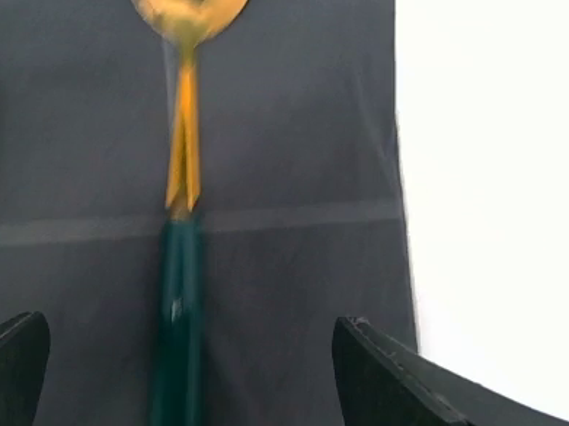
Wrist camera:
**Which is more close to camera, the surface at [29, 416] or the surface at [109, 351]?**
the surface at [29, 416]

**Find the distance between the dark cloth at pixel [304, 122] and the camera. A rough figure will do. Write numbers in words.**
one hundred seventy-eight millimetres

**Determine whether the surface at [47, 140] or the surface at [392, 409] is closer to the camera.**
the surface at [392, 409]

**Tell me if the surface at [296, 47] is beyond 100 millimetres from the camera.**
yes

**Checking: how far is the surface at [459, 317] from the dark cloth at pixel [304, 122]? A rough figure will do. Write numbers in words.**
eighty-one millimetres

**How far does the surface at [392, 409] sit from the surface at [47, 140]? A rough figure will do. Write numbers in words.**
one hundred fifteen millimetres

**I'm checking: the surface at [459, 317] further than 300 millimetres from the camera?**
no

